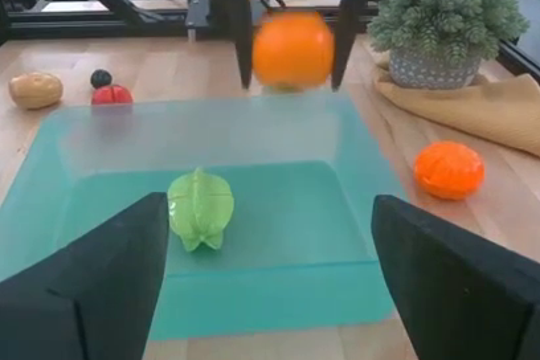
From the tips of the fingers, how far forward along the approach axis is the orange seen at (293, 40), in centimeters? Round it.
Close to 17 centimeters.
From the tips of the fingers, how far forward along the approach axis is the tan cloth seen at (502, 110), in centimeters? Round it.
Close to 31 centimeters.
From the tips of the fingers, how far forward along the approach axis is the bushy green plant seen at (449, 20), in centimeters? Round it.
Close to 32 centimeters.
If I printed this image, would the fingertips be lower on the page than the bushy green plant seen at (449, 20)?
Yes.
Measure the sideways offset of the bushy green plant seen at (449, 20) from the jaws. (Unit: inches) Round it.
Roughly 8 inches to the right for the bushy green plant seen at (449, 20).
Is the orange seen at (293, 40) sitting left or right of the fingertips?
Confirmed: right.
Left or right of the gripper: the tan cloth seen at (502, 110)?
Easy: right.
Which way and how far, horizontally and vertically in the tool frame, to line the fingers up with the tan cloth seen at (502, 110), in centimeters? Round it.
In the gripper frame, pointing the fingers straight at the tan cloth seen at (502, 110) calls for a shift of 26 centimeters to the right and 5 centimeters down.
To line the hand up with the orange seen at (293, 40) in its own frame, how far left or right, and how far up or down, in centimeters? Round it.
The in-plane displacement from the gripper axis to the orange seen at (293, 40) amounts to 3 centimeters to the right and 3 centimeters up.
